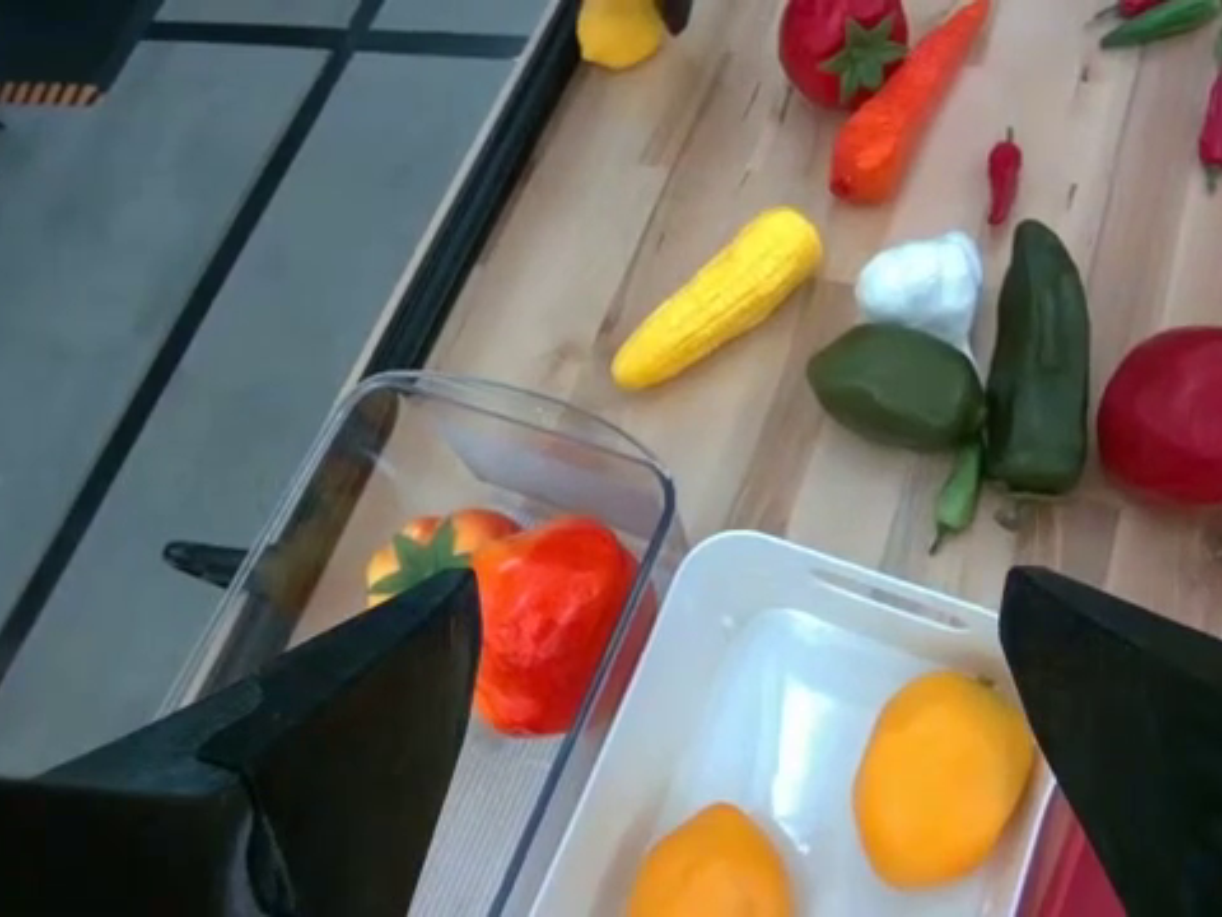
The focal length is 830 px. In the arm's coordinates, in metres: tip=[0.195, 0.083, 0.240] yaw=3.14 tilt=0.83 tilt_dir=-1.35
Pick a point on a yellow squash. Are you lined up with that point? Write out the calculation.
Yellow squash: at (719, 296)
Going straight down, the gripper lands at: (844, 783)
Gap right in the picture: about -0.036 m
Gap up in the picture: about 0.215 m
Picture right, in the arm's axes = (cos(yaw), sin(yaw)) = (cos(3.14), sin(3.14)) = (-1.000, 0.002)
Picture up, in the arm's axes = (-sin(yaw), cos(yaw)) = (-0.002, -1.000)
Move = gap right * picture right + gap up * picture up = -0.036 * (-1.000, 0.002) + 0.215 * (-0.002, -1.000) = (0.036, -0.215) m
New position = tip + move = (0.195, 0.083) + (0.036, -0.215) = (0.231, -0.132) m
Length of the move = sqrt(0.036^2 + (-0.215)^2) = 0.218 m
Lined up (within 0.02 m)? 0.218 >= 0.02, so no
